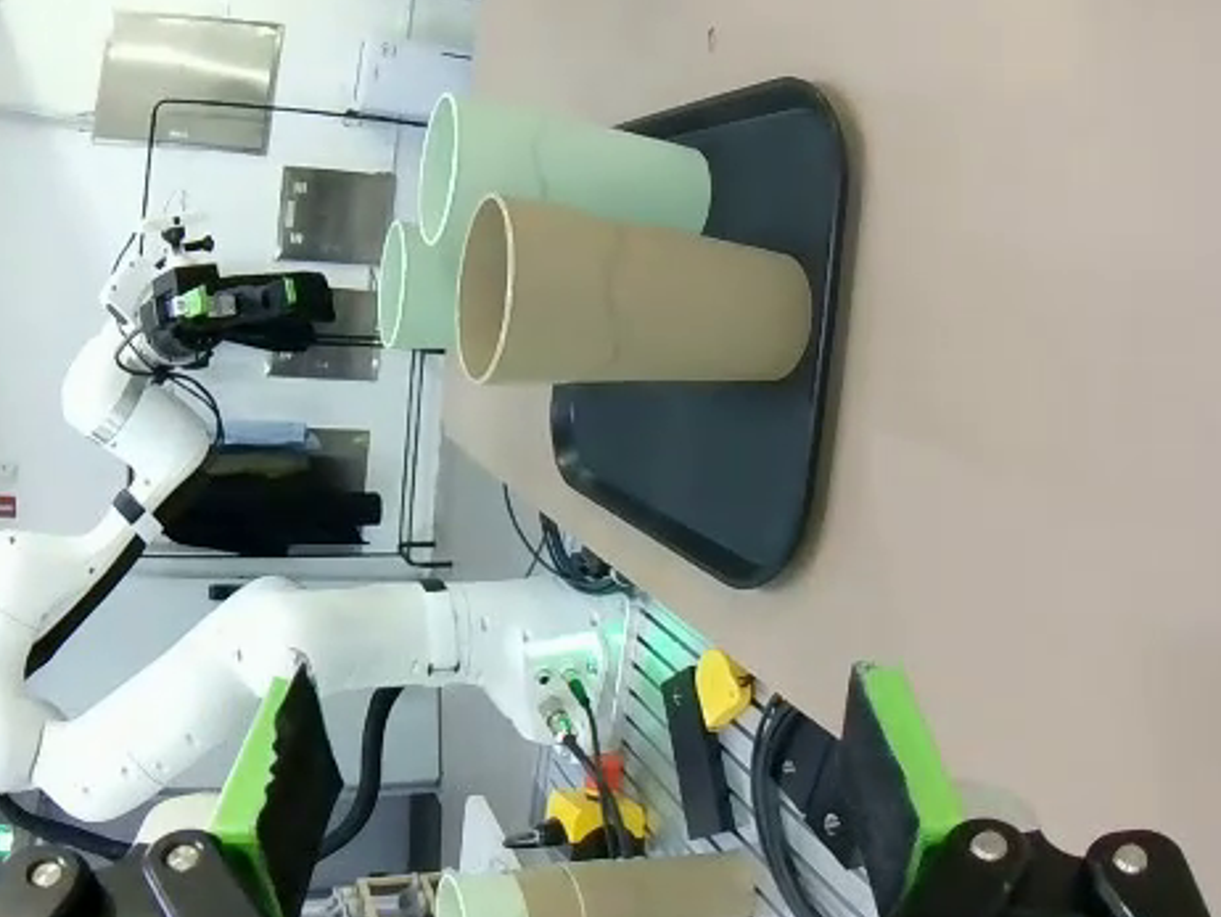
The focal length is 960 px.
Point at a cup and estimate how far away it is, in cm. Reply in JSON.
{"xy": [574, 297], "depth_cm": 39.7}
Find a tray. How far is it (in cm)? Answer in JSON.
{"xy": [704, 466], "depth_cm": 55.0}
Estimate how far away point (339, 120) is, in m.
4.106
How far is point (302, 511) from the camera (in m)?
4.199
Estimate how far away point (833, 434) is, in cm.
43.7
